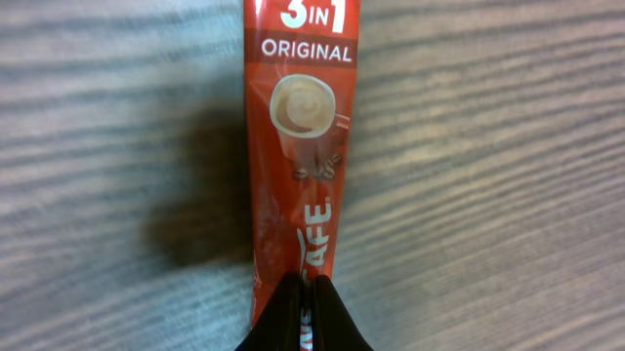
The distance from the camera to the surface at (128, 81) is 8.4 cm.
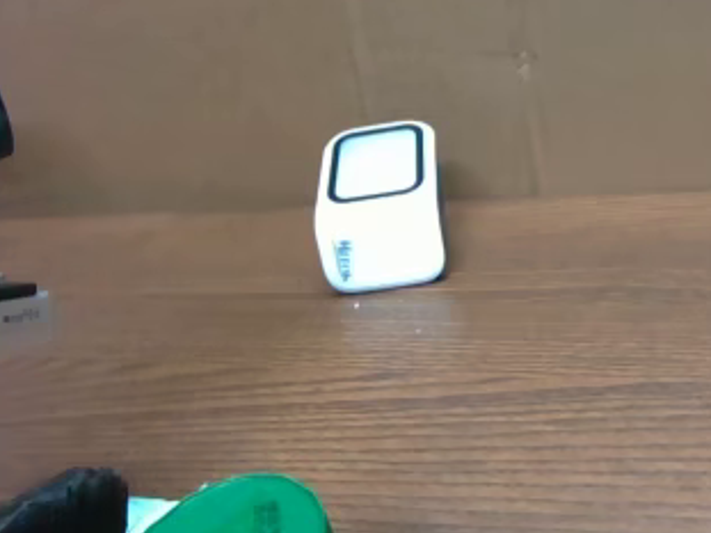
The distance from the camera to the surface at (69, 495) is 9.2 cm.
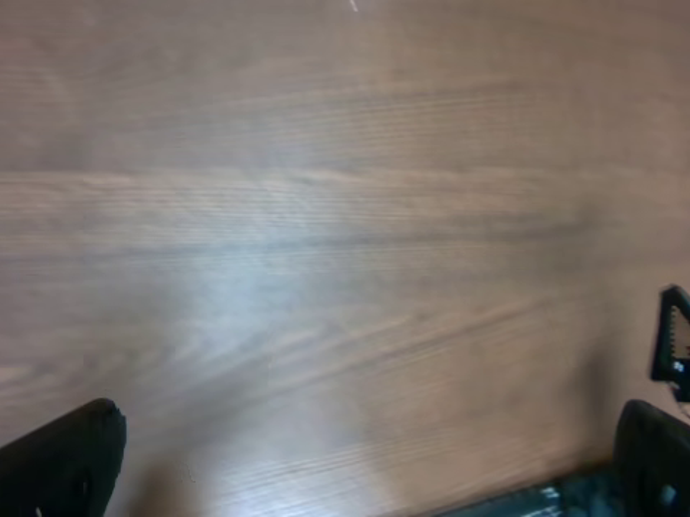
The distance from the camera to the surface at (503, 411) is 52.7 cm.
